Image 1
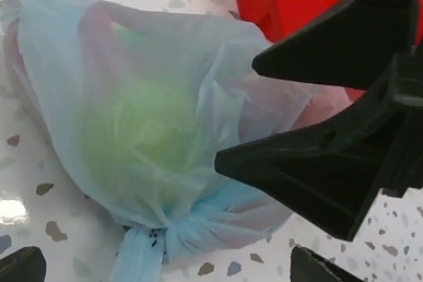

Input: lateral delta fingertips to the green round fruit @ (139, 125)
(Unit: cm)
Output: 2.1cm left.
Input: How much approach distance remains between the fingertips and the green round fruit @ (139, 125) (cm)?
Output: Around 12.1cm.
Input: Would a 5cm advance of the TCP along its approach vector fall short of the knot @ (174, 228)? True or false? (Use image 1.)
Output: True.
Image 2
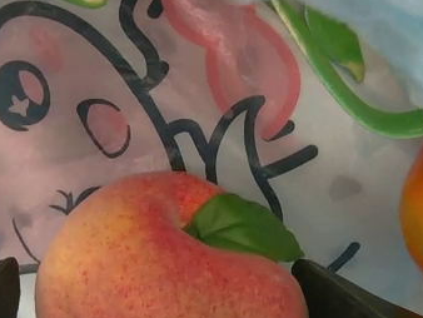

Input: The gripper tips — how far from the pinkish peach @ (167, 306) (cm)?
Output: Around 3.8cm.
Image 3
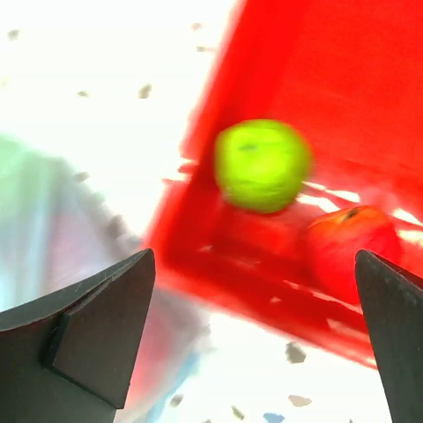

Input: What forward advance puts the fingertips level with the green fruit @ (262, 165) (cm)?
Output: Around 8.7cm.
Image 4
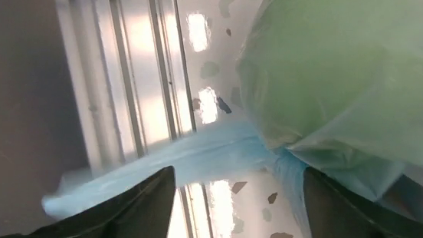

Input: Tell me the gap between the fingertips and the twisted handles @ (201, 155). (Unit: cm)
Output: Around 9.0cm.
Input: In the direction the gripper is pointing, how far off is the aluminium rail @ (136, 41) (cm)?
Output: Around 11.6cm.
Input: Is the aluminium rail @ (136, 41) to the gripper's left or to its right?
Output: Left.
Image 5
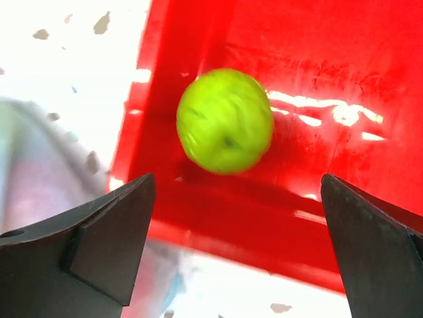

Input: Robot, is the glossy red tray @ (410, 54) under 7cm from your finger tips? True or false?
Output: False.
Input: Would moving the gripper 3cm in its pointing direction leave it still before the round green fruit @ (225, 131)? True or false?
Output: True.
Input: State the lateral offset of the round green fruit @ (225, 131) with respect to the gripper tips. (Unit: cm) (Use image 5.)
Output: 0.8cm left.
